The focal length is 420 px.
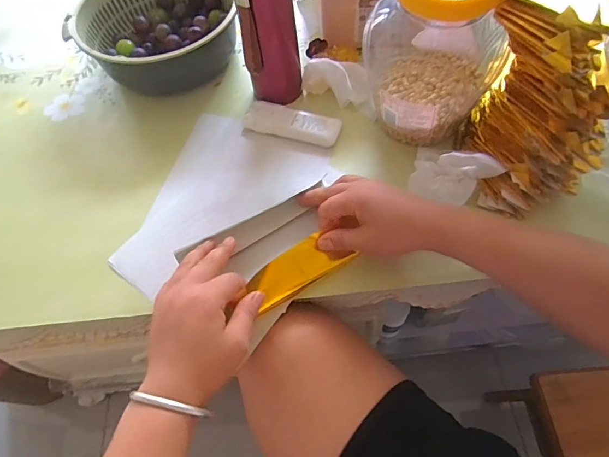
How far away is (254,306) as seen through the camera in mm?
379

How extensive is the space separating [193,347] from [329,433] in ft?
0.515

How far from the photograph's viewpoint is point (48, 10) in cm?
73.0

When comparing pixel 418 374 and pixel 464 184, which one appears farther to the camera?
pixel 418 374

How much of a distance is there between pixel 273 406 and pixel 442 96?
384mm

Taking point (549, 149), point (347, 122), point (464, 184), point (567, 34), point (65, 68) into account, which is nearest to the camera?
point (567, 34)

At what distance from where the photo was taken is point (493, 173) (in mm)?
457

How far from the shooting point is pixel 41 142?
56.5 cm

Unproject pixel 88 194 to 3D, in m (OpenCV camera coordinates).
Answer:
(-0.268, -0.042, 0.523)

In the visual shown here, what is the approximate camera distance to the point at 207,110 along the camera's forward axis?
58.2cm

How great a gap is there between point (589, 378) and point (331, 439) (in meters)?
0.435

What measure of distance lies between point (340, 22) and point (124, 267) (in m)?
0.424

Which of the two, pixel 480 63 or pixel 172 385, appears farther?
pixel 480 63

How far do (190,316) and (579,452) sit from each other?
1.868ft

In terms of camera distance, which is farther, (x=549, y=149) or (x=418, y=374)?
(x=418, y=374)

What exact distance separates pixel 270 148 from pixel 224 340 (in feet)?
0.900

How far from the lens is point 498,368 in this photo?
2.790 feet

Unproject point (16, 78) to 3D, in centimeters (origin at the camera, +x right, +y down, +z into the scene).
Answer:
(-44.0, -22.8, 64.4)

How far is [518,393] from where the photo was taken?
736 millimetres

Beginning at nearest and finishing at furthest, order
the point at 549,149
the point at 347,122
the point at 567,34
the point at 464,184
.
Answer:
the point at 567,34 → the point at 549,149 → the point at 464,184 → the point at 347,122

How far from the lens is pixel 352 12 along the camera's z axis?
1.850 ft

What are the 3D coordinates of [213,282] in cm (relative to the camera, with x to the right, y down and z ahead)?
(-7.7, 4.6, 35.8)

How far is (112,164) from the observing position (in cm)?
54.7
